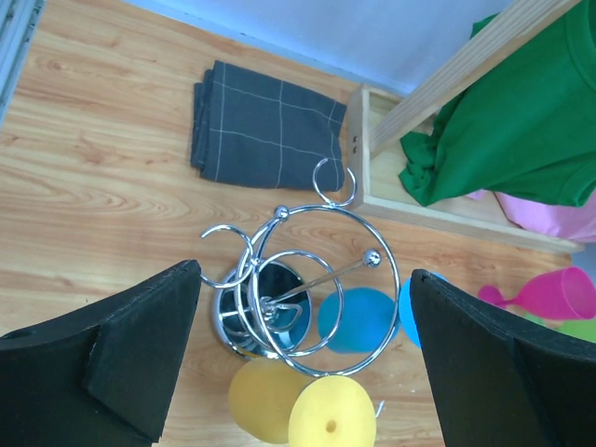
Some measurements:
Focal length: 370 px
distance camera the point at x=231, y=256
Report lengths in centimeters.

Approx. 52.5 centimeters

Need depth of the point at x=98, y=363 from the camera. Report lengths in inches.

Approx. 3.1 inches

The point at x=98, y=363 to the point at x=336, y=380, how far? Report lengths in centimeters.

Approx. 23.3 centimeters

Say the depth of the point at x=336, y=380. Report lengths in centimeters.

Approx. 28.2 centimeters

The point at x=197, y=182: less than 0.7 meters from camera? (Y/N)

Y

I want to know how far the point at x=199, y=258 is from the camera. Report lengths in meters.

Approx. 0.506 meters

